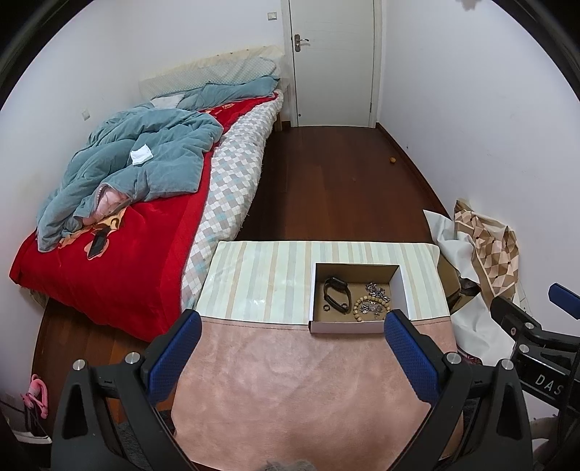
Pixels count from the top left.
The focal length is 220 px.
**I'd like the distance from the camera to pixel (270, 146).**
6.2 ft

**Which is farther away in this picture, pixel (305, 170) or pixel (451, 216)?**
Pixel (305, 170)

**What is the depth value of pixel (346, 376)?**
1.1 ft

**What distance is pixel (284, 145) from the camera at?**
6.1 ft

